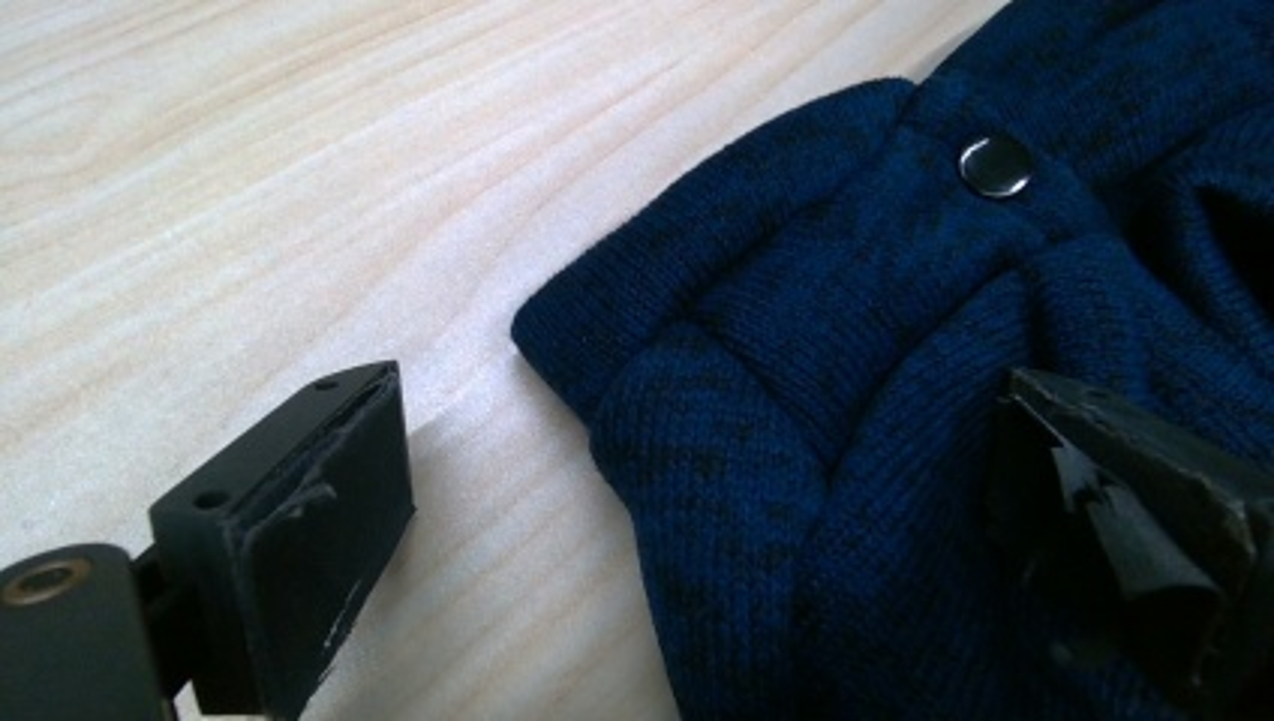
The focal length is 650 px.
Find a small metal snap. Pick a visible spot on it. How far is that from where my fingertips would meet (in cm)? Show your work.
Where the fingertips would meet: at (692, 404), depth ≈ 11.4 cm
Small metal snap: at (996, 166), depth ≈ 10.1 cm
Ahead = object depth - fingertip depth = 10.1 - 11.4 = -1.3 cm
Right of the fingertips ≈ 4.6 cm
Down from the fingertips ≈ -3.8 cm
Distance = √(ahead² + right² + down²) = √((-1.3)² + 4.6² + (-3.8)²) = 6.1 cm
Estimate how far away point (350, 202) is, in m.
0.121
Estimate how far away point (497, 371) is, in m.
0.112
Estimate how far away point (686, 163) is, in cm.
13.4
